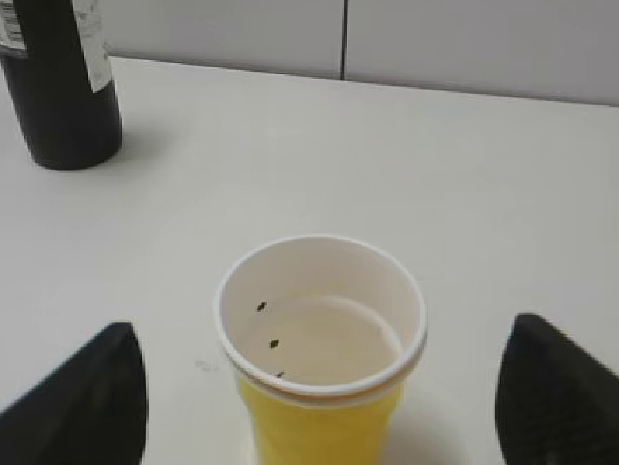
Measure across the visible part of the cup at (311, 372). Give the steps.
Physical span ≈ 6.1 cm
Endpoints: (240, 394), (426, 337)
Span in the image = √((426 - 240)² + (394 - 337)²) = 195 px
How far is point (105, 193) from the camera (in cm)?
40.1
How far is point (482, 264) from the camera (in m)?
0.355
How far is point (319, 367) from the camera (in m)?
0.264
